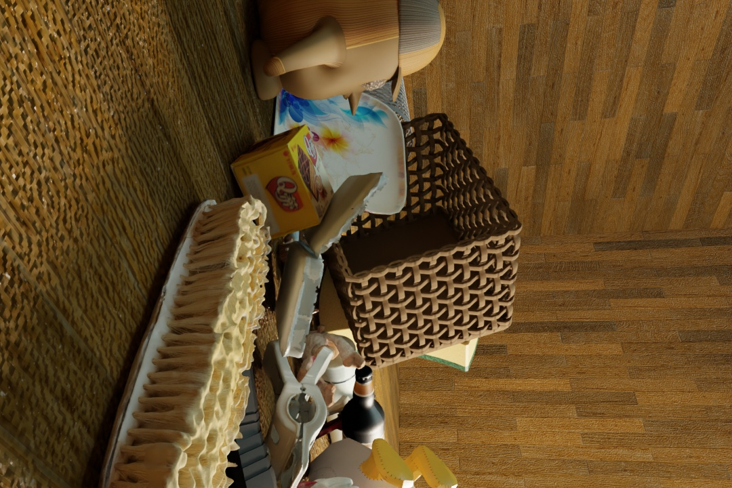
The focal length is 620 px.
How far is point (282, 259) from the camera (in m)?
0.73
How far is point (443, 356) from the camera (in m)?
0.96
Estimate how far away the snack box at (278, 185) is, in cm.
62.2
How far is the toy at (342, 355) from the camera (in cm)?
83.5
